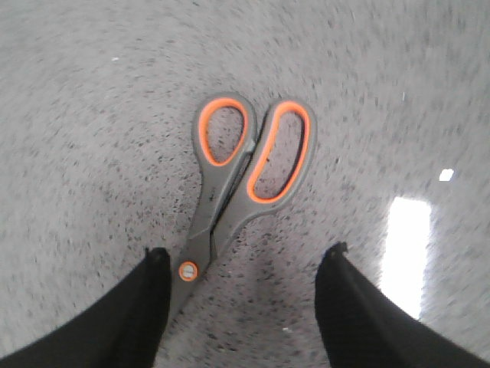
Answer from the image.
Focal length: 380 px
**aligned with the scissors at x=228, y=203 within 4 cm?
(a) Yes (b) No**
a

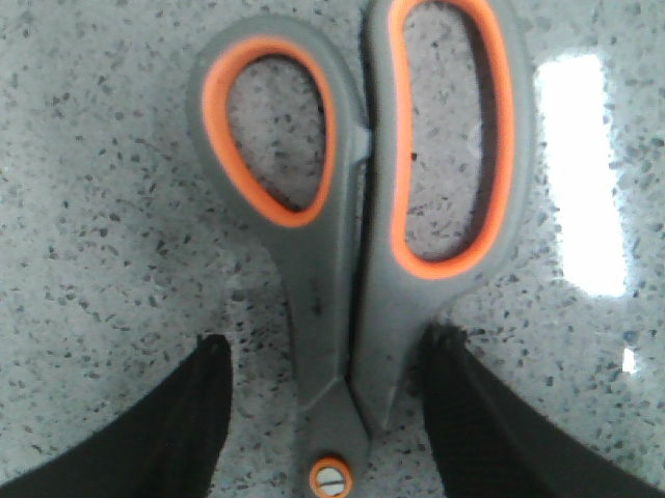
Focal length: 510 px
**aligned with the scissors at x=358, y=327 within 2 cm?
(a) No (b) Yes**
b

